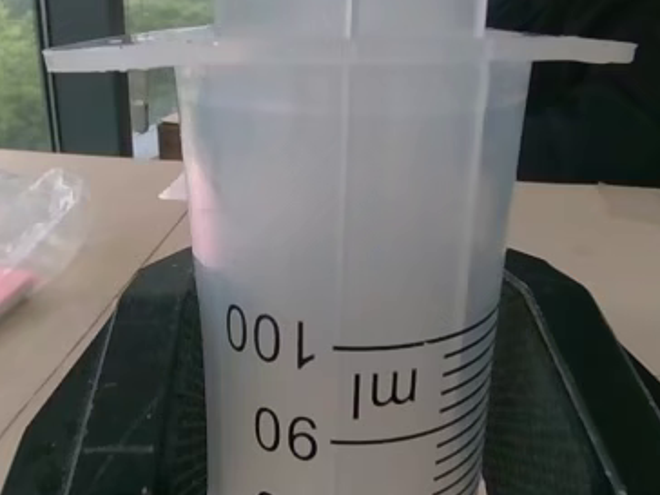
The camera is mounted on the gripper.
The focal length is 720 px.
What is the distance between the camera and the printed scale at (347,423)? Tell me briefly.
The printed scale at (347,423) appears at a camera distance of 73 millimetres.
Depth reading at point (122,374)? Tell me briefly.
In camera coordinates, point (122,374) has a depth of 68 millimetres.
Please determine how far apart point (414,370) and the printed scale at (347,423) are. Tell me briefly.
Between point (414,370) and the printed scale at (347,423), the distance is 9 millimetres.
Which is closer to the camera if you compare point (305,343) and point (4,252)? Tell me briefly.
Checking point (305,343) against point (4,252), the one with less depth is point (305,343).
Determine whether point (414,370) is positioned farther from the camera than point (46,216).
no
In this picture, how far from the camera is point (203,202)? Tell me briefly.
Point (203,202) sits 73 millimetres from the camera.
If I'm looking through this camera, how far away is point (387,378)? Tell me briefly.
The distance from the camera to point (387,378) is 72 millimetres.
